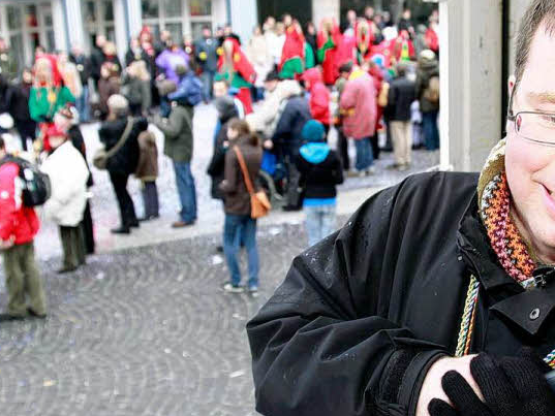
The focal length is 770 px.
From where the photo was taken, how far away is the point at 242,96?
13.9 m

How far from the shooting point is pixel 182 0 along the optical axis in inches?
818

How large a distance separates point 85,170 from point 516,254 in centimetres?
723

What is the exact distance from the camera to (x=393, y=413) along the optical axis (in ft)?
4.35

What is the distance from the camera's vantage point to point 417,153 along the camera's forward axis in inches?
534

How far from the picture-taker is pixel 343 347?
1.45 meters

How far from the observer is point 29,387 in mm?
6097

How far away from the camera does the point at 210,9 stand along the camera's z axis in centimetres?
2140

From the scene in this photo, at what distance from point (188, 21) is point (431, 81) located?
10696 millimetres

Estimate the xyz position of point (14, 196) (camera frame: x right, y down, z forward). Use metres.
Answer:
(-2.32, -0.10, 7.08)

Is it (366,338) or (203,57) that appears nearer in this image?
(366,338)

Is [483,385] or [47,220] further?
[47,220]

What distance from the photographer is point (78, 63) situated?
54.3 ft

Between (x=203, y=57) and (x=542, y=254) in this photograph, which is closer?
(x=542, y=254)

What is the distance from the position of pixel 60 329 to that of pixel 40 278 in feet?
2.06

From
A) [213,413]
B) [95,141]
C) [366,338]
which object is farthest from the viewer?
[95,141]

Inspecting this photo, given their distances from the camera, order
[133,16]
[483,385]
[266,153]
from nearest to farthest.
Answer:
[483,385] → [266,153] → [133,16]

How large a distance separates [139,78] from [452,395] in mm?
12549

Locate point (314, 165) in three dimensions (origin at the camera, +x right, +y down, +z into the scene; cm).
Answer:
(37, -41, 753)

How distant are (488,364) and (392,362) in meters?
0.20

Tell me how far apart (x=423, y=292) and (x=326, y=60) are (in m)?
17.1

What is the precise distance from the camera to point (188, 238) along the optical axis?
30.8 ft

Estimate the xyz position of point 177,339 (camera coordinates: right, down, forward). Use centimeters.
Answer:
(-86, 114, 677)
